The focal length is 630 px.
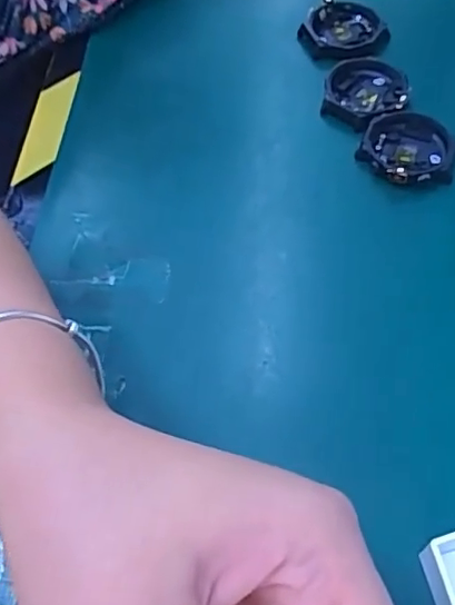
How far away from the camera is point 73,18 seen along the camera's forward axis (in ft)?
1.39

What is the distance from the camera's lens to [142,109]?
456 millimetres

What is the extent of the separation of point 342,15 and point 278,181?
0.15 metres

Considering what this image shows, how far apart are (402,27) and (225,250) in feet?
0.86

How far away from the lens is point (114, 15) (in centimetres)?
44.5

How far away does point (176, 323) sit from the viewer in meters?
0.31

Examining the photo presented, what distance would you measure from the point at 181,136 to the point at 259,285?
0.617ft

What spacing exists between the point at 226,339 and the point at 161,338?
0.103 ft

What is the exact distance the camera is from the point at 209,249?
34.0 centimetres

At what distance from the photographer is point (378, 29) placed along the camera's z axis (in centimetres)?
40.5

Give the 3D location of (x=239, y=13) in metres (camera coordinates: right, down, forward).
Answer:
(0.010, -0.209, 0.455)

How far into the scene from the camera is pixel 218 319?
309 mm

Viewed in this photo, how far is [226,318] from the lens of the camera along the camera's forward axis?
309mm

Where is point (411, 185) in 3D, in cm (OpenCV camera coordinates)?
(10.3, -6.5, 34.1)

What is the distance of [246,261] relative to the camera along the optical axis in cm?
32.7

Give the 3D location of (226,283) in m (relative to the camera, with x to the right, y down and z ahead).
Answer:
(0.001, -0.010, 0.321)
